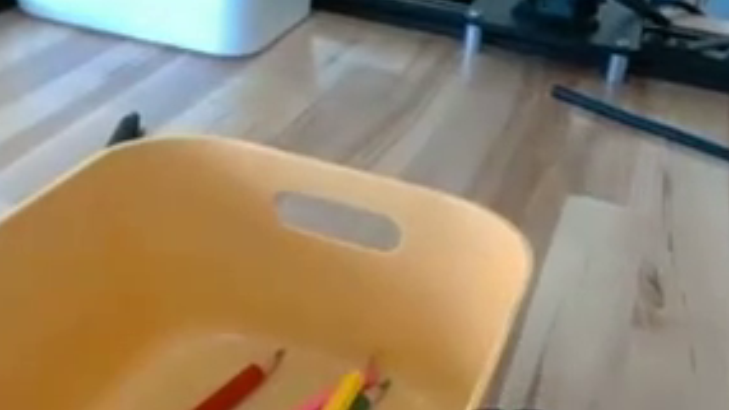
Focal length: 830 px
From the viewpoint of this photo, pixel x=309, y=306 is 11.7 in away.
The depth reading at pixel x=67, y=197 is 10.2 in.
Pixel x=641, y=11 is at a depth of 24.3 in.
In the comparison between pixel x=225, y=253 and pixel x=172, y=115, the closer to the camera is pixel x=225, y=253.
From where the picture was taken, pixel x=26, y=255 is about 9.7 in away.
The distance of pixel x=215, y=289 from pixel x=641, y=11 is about 17.4 in.
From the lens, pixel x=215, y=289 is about 11.9 in away.
